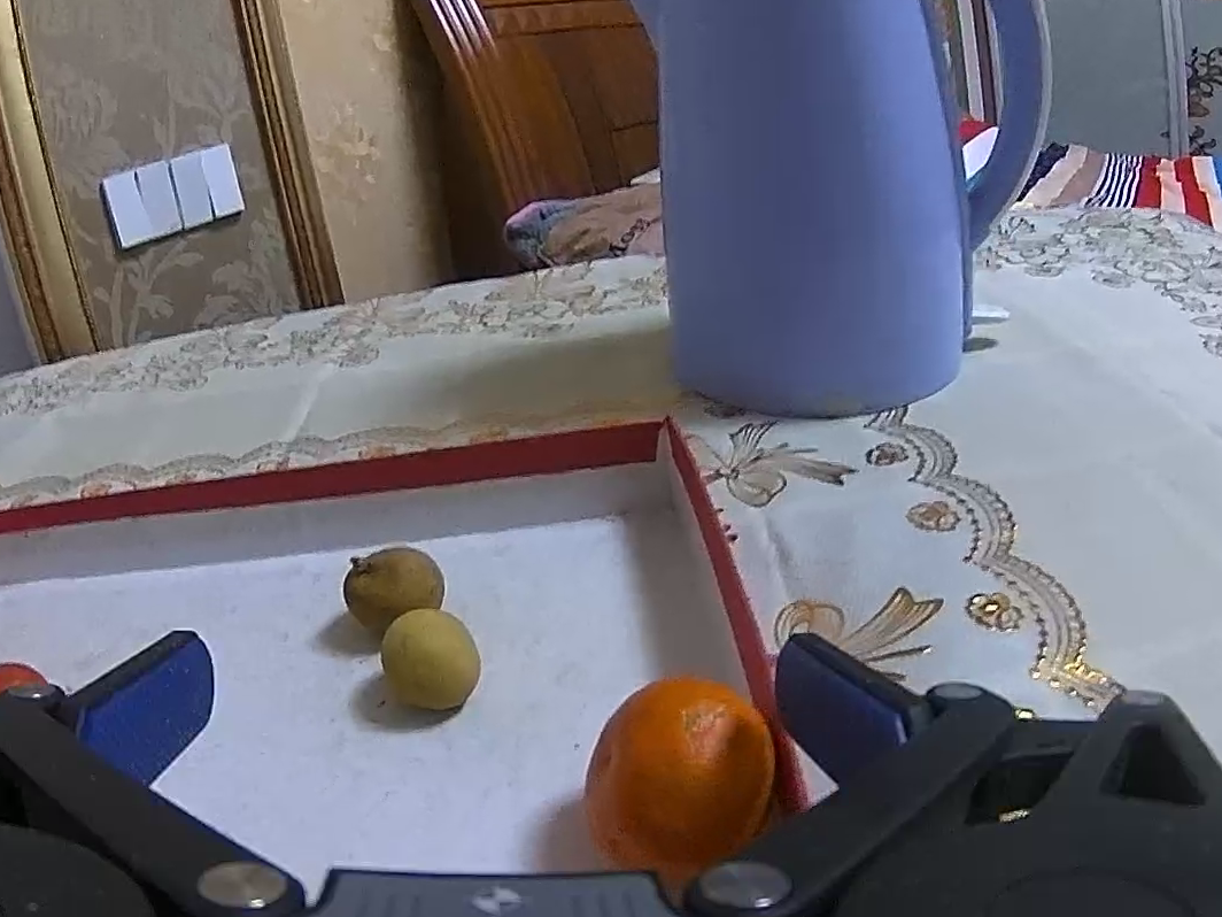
Judged by actual dimensions rather than image size, the smaller of the green fruit @ <432, 659> and the blue kettle is the green fruit.
Left/right direction to push the green fruit @ <432, 659> to the blue kettle: right.
The orange @ <680, 768> is placed, relative to the green fruit @ <432, 659>, to the right in this shot.
Vertical direction in the photo, the green fruit @ <432, 659> to the blue kettle: up.
the depth move for the orange @ <680, 768> to reach the green fruit @ <432, 659>, relative to the camera, is farther
